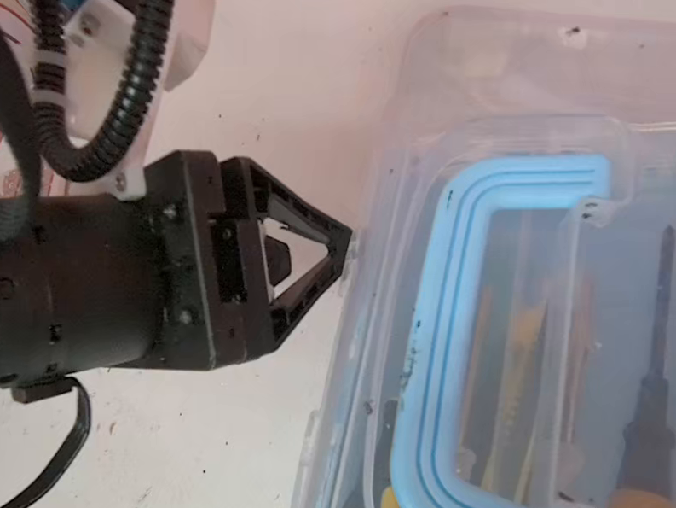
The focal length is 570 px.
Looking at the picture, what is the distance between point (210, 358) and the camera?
7.01 inches

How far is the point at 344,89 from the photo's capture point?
0.48 metres

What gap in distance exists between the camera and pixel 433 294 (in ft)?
0.74

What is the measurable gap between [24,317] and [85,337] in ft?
0.07

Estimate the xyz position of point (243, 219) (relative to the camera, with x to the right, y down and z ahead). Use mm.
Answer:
(-34, -10, 199)

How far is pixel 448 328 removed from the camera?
0.22 metres

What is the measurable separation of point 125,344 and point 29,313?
35 millimetres

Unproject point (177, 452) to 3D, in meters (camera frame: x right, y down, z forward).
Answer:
(-0.108, 0.124, 0.359)

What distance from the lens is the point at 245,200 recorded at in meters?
0.20

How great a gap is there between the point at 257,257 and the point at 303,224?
0.124 ft

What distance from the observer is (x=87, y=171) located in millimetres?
184

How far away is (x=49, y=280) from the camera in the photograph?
6.36 inches

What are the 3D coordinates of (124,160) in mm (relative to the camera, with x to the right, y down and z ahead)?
(-75, -29, 195)

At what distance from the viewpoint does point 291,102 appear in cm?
49.6

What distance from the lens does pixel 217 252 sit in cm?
19.6
